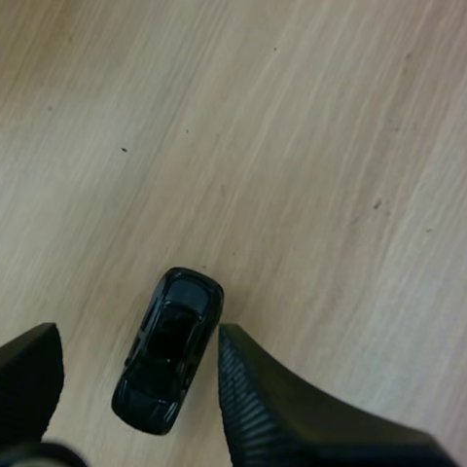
- Let me know whether the small black car exceeds 5.9 cm in width. Write 1 for yes and 0 for no.
- 0
- Sanity check: how long is the small black car really, in cm?
- 7 cm
- What is the distance between the camera and the small black car, in cm?
- 15 cm
